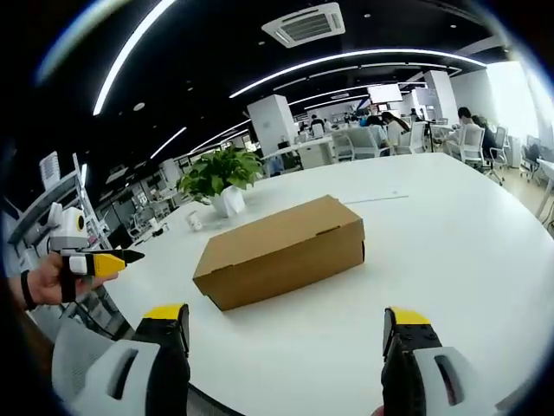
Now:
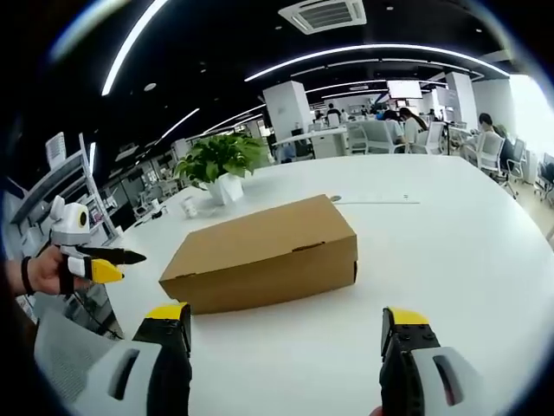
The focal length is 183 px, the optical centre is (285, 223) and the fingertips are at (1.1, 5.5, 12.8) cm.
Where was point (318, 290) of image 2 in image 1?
[334, 272]
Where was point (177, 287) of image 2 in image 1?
[212, 281]
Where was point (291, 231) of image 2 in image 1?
[307, 224]
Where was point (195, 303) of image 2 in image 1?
[226, 296]
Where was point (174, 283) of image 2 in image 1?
[208, 278]
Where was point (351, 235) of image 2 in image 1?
[359, 219]
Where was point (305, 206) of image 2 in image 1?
[314, 205]
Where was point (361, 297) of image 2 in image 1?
[370, 273]
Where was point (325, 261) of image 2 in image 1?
[339, 243]
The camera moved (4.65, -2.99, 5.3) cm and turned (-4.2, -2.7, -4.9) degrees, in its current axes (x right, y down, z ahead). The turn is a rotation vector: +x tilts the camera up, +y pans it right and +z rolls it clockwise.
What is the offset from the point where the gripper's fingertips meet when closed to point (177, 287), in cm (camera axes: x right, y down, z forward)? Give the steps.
Same point in image 1: (212, 281)
Lens distortion: too large to triangulate
Depth by eye ≈ 23.3 cm
Right of the camera ≈ -16.5 cm
Down from the camera ≈ 9.7 cm
From the fingertips = (right, down, depth) - fingertips = (-16.5, 9.7, 23.3) - (1.1, 5.5, 12.8) = (-17.6, 4.2, 10.5) cm
Between the fingers? no
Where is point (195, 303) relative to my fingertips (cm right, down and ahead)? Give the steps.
Same point in image 1: (226, 296)
Lens distortion: too large to triangulate
Depth by eye ≈ 25.3 cm
Right of the camera ≈ -14.8 cm
Down from the camera ≈ 13.1 cm
From the fingertips = (right, down, depth) - fingertips = (-14.8, 13.1, 25.3) - (1.1, 5.5, 12.8) = (-15.9, 7.6, 12.5) cm
Between the fingers? no
